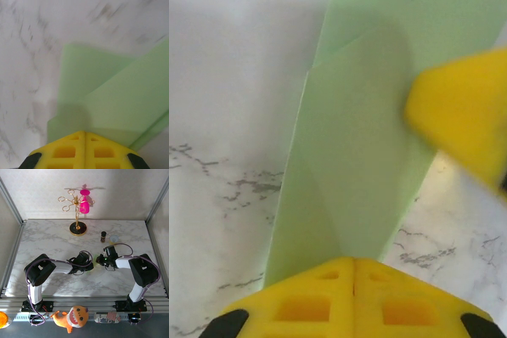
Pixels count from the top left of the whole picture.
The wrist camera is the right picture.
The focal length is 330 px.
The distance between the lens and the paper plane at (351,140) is 0.091 metres.
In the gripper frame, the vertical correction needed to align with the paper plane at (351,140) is 0.036 metres up.
